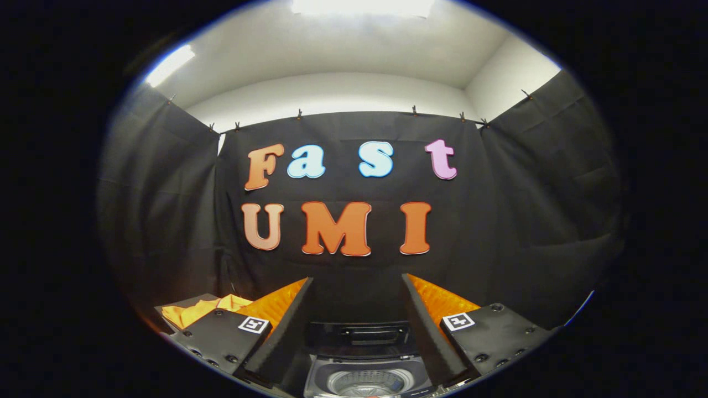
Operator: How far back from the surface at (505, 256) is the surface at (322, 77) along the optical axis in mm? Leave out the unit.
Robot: 572
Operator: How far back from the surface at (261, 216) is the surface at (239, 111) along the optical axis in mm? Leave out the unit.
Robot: 250
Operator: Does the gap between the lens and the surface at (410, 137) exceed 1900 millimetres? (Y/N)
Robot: N.
